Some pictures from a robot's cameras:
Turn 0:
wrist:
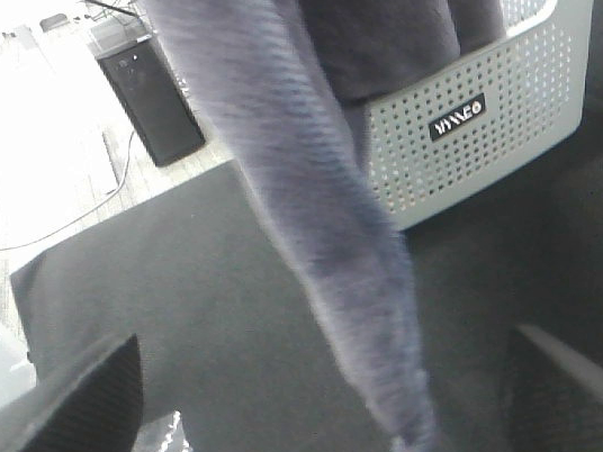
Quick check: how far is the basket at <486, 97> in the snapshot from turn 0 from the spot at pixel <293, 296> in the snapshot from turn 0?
9.4 inches

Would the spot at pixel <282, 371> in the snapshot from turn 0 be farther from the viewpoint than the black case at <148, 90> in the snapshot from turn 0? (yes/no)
No

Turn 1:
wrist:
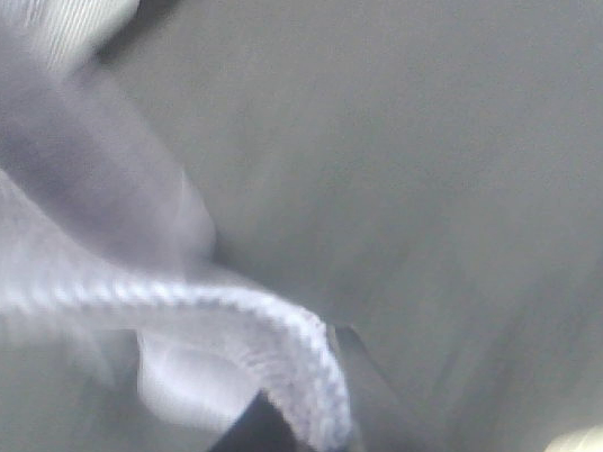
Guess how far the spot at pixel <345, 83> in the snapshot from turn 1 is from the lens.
27.0 inches

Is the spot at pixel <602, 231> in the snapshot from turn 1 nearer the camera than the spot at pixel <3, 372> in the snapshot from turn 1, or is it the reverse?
The spot at pixel <3, 372> in the snapshot from turn 1

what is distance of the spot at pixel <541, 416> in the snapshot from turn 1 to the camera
21.7 inches

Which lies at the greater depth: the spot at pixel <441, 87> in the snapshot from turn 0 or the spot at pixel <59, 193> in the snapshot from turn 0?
The spot at pixel <59, 193> in the snapshot from turn 0

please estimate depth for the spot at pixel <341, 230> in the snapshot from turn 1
24.0 inches

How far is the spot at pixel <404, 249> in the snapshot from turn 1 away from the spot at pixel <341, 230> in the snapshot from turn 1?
2.8 inches

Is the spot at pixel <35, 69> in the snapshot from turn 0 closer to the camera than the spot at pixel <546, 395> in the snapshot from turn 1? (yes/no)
No

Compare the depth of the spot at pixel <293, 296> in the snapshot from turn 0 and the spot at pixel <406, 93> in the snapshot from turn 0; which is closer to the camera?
The spot at pixel <406, 93> in the snapshot from turn 0

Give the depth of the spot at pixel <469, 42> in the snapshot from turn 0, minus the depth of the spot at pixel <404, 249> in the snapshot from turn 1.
-7.2 inches

